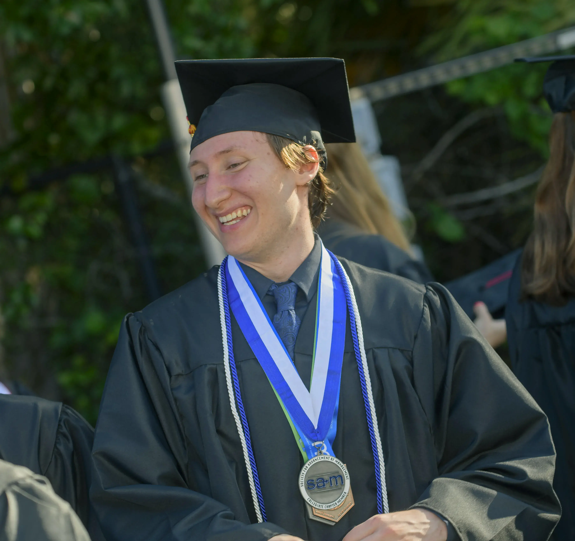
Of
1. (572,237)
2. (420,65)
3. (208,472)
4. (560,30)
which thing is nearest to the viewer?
(208,472)

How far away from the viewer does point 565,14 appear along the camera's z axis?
9.49 metres

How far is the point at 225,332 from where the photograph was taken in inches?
151

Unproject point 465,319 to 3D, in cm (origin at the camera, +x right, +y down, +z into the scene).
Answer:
(51, 14, 402)

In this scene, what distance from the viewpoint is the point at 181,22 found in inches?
388

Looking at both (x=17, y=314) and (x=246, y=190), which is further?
(x=17, y=314)

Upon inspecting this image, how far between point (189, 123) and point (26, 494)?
2221 mm

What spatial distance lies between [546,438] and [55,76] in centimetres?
708

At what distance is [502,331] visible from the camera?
238 inches

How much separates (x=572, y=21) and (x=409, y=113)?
8.55 ft

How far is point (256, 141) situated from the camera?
3.99m

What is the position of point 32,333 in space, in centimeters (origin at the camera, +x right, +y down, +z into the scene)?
(-197, 48, 1073)

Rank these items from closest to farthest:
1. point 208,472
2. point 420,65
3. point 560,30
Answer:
point 208,472 < point 560,30 < point 420,65

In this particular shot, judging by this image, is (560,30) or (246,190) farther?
(560,30)

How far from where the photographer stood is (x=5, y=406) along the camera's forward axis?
4051mm

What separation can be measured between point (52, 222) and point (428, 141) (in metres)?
3.49

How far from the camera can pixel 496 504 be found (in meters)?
3.60

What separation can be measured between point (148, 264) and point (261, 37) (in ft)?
10.4

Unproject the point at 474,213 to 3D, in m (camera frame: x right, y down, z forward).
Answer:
(1.55, -0.47, 11.47)

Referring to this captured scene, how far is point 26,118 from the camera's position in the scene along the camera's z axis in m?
10.3

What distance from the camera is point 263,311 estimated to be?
392 centimetres

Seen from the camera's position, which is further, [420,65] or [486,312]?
[420,65]

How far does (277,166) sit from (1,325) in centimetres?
673
